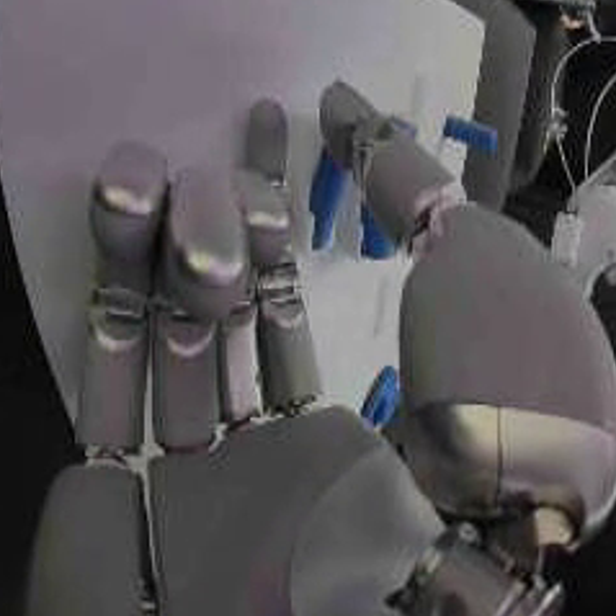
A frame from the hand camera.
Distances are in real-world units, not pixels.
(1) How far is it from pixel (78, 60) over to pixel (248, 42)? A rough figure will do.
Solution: 6 centimeters
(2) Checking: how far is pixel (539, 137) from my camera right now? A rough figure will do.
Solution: 113 centimeters
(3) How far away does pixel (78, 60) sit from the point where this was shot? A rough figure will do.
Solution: 7 centimeters
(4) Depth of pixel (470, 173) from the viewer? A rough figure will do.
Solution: 37 centimeters
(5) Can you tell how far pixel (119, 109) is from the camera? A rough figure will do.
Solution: 9 centimeters
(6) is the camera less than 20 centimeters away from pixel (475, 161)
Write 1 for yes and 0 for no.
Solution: 0
